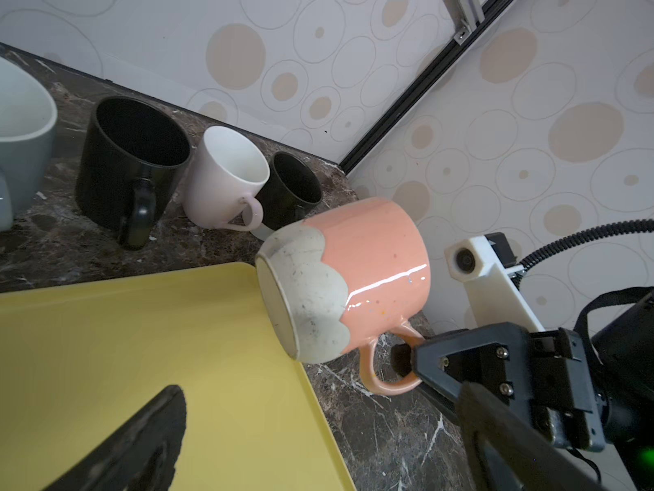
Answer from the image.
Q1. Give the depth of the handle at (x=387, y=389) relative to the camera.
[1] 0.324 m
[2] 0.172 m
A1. 2

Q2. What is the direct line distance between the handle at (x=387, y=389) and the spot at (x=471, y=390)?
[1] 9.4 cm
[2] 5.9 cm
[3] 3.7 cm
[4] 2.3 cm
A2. 1

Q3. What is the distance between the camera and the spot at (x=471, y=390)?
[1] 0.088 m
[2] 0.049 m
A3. 1

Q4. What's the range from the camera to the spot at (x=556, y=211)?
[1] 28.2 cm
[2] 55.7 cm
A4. 2

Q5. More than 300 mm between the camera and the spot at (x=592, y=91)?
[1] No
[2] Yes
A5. 2

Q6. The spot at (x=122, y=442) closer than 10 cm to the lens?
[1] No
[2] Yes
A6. 2

